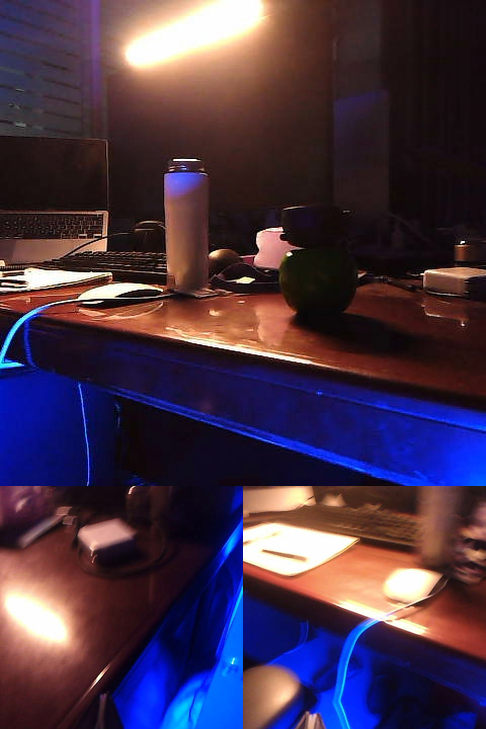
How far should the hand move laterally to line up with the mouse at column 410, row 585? Right: 12.5 centimeters
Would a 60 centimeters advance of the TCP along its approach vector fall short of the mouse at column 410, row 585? No
